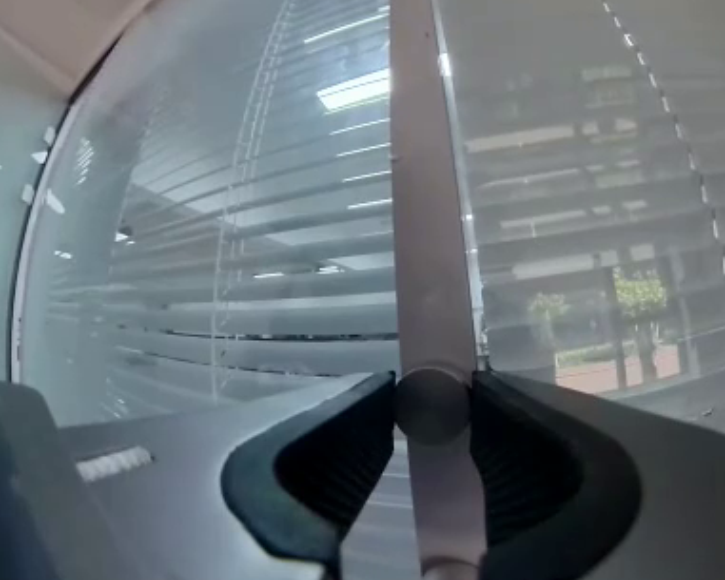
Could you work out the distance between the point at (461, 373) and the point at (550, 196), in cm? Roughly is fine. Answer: Just about 11 cm.
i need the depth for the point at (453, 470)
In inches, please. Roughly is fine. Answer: Estimated at 4 in.
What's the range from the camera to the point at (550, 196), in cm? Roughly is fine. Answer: It's roughly 13 cm from the lens.
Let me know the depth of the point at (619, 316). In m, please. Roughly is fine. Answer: Roughly 0.11 m.
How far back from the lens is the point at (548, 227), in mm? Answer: The depth is 130 mm.
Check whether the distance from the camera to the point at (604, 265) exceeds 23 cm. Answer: No.
